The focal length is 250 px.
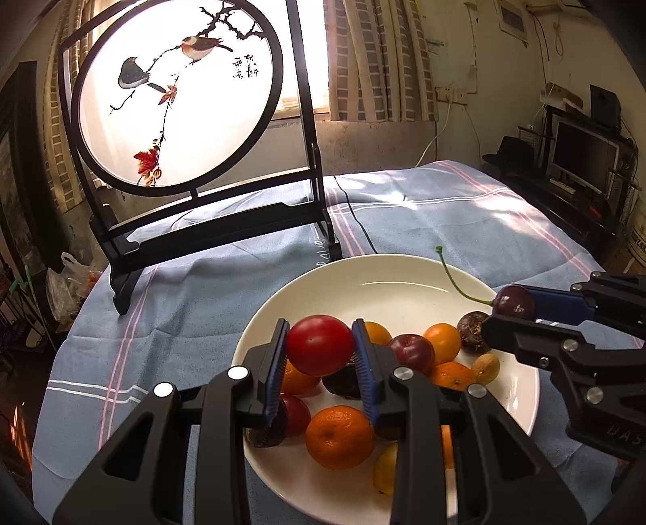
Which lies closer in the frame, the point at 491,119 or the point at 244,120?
the point at 244,120

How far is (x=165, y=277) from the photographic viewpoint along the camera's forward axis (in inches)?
13.01

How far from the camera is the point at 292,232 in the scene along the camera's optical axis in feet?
1.304

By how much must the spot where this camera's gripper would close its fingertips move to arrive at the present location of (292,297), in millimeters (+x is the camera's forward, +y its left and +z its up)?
(111, 26, 4)

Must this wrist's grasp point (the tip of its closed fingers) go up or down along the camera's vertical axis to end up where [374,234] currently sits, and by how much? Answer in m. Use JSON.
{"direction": "up", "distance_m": 0.082}

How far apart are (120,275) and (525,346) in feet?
1.531

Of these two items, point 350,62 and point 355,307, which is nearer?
point 355,307

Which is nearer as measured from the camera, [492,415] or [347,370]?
[492,415]

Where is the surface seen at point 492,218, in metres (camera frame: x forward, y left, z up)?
(0.360, -0.309, 0.084)

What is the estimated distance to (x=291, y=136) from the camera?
898 millimetres

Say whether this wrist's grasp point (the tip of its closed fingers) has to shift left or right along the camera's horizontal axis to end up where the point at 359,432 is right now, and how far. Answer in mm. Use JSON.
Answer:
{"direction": "right", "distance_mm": 25}

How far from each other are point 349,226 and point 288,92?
2.482ft

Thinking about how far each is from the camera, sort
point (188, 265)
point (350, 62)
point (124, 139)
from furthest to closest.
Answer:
point (350, 62)
point (188, 265)
point (124, 139)

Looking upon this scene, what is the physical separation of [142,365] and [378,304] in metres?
0.261

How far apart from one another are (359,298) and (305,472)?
17.4 centimetres

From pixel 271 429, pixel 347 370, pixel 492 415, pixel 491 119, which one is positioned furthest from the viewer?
pixel 491 119

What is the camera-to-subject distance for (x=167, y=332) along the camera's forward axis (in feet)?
0.799

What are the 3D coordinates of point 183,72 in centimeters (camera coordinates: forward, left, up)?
(20.1, 16.7, 23.7)

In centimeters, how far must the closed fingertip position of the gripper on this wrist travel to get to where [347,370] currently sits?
4.8

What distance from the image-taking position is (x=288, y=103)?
32.43 inches

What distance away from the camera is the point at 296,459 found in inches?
5.35

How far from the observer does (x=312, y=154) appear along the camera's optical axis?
30.2cm

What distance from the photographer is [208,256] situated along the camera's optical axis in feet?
1.192

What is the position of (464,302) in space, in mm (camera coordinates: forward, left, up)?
(220, -147, -38)

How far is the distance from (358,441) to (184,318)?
24.4 centimetres

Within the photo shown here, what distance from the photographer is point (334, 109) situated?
0.739 meters

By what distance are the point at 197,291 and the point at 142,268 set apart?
133 millimetres
